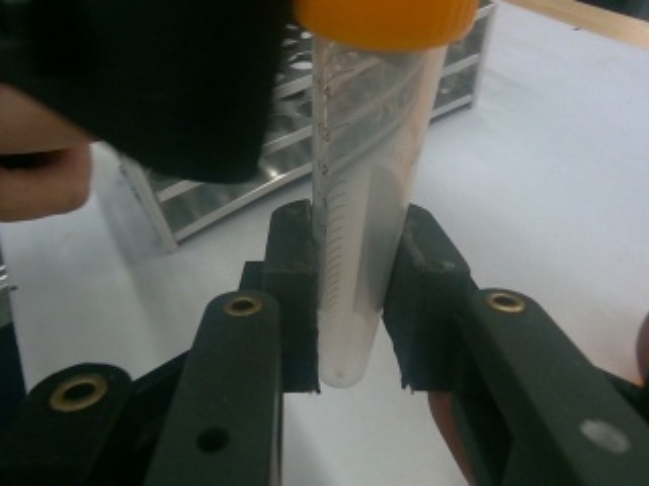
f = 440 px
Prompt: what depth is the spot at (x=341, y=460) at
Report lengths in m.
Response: 0.173 meters

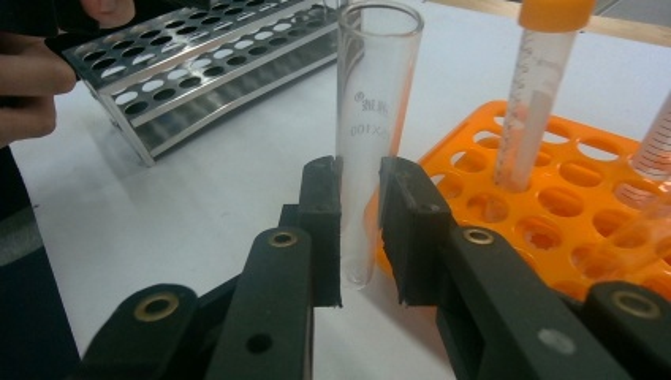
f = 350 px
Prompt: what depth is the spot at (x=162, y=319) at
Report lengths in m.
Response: 0.056 meters

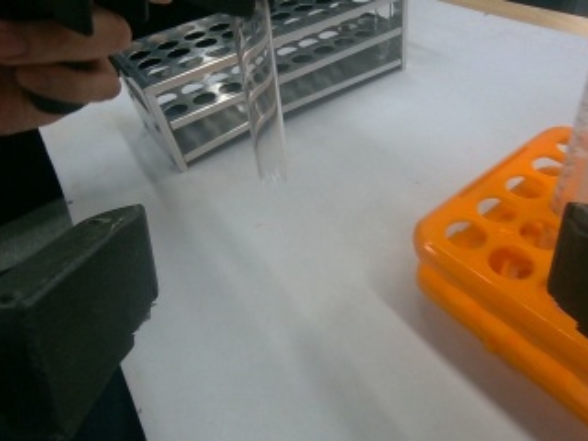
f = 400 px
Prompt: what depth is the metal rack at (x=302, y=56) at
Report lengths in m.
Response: 0.348 meters

